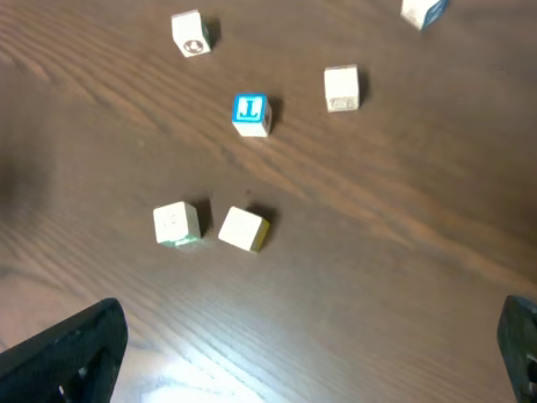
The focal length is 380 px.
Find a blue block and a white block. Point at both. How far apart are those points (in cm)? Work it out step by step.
Blue block: at (251, 102), depth ≈ 35.1 cm
White block: at (340, 77), depth ≈ 34.7 cm
Offset across the image ≈ 8.6 cm
Depth offset = 35.1 − 34.7 = 0.4 cm
Distance = √(offset across the image² + depth offset²) = √(8.6² + 0.4²) = 8.6 cm
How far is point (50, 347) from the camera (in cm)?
6.9
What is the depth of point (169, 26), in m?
0.432
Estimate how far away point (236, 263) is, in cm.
34.7
